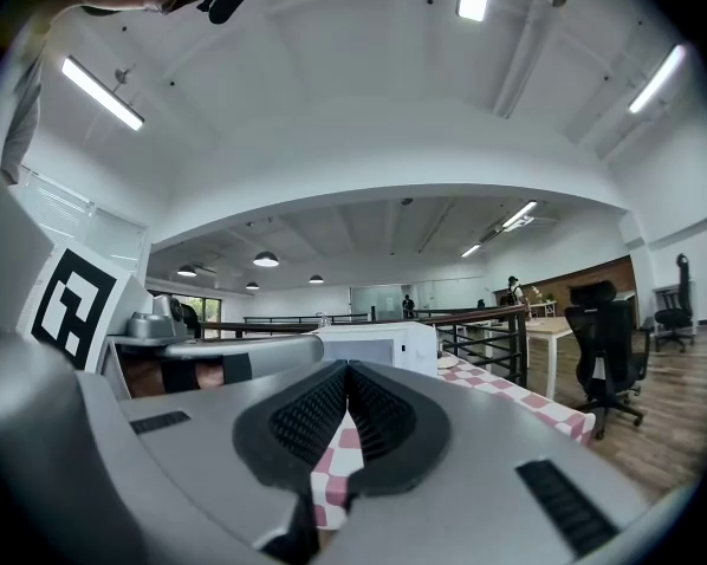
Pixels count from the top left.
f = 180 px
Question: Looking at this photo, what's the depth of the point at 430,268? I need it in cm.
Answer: 548.0

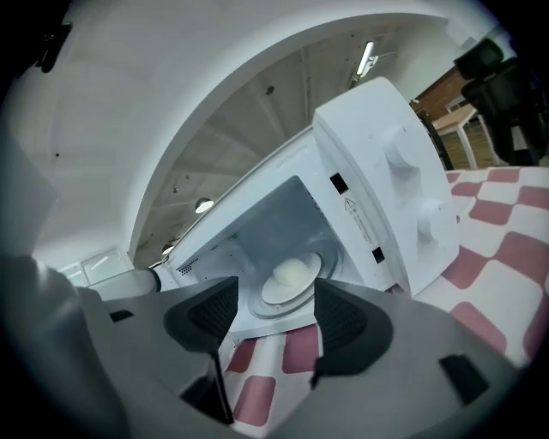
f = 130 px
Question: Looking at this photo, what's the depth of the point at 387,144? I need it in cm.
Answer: 8.0

